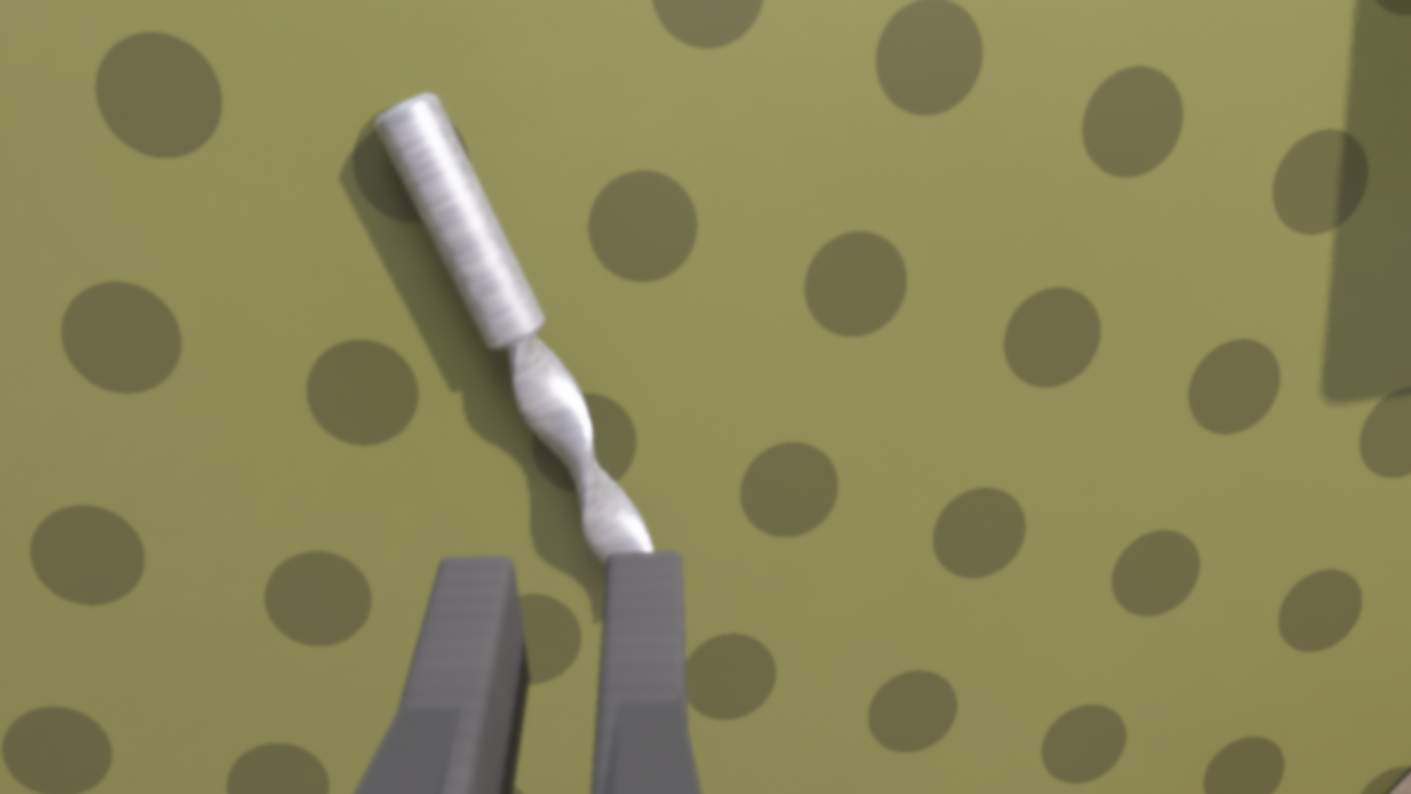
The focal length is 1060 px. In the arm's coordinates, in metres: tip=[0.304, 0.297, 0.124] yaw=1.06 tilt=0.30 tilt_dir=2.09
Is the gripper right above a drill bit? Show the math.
Drill bit: pixel (505, 309)
Where the gripper would land: (540, 435)
Offset right in the image ≈ -0.003 m
Offset up in the image ≈ 0.018 m
Image right, in the arm's axes = (cos(yaw), sin(yaw)) = (cos(1.06), sin(1.06)) = (0.489, 0.872)
Image up, in the arm's axes = (-sin(yaw), cos(yaw)) = (-0.872, 0.489)
Move = offset right × image right + offset up × image up = -0.003 × (0.489, 0.872) + 0.018 × (-0.872, 0.489) = (-0.017, 0.006) m
Target = tip + move = (0.304, 0.297) + (-0.017, 0.006) = (0.287, 0.303) m
Length of the move = √((-0.017)² + 0.006²) = 0.018 m
Lined up (within 0.02 m)? 0.018 < 0.02, so yes
